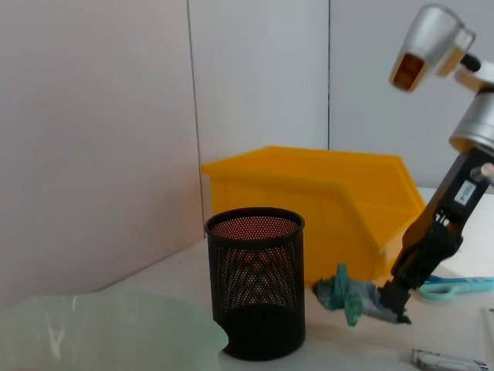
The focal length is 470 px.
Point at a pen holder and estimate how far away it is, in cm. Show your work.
Position in the image: (255, 282)
Endpoints: (210, 284), (303, 283)
Size in the image = √((303 − 210)² + (284 − 283)²) = 93 px
Real size ≈ 7.6 cm
Depth = focal length × real size ÷ size in the image = 470 × 7.6 ÷ 93 = 38.4 cm
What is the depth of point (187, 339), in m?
0.342
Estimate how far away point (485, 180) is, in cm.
34.0
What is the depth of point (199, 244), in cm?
62.8
